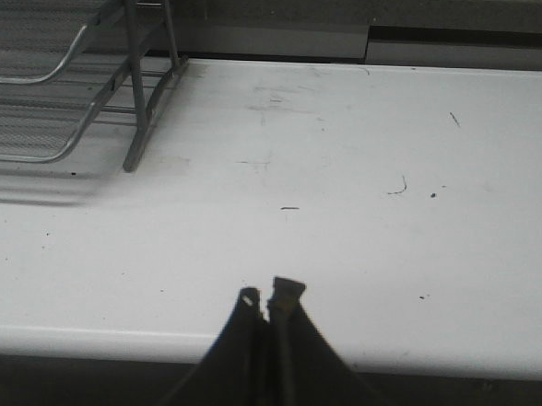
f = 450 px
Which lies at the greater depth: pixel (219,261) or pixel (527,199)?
Pixel (527,199).
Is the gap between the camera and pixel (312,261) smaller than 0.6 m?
Yes.
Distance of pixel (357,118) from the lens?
0.528 m.
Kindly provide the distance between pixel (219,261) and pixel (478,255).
0.195 m.
